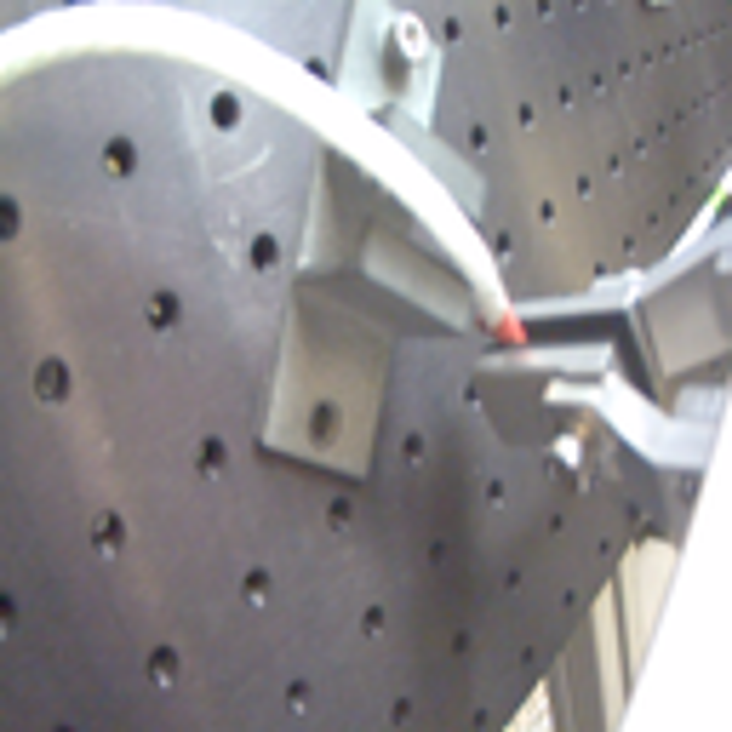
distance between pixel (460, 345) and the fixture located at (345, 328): 4 centimetres
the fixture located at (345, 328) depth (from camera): 14 centimetres
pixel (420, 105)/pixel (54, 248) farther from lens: Pixel (420, 105)
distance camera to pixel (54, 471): 10 centimetres
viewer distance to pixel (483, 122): 17 centimetres
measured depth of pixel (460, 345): 17 centimetres
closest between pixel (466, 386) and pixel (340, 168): Pixel (340, 168)
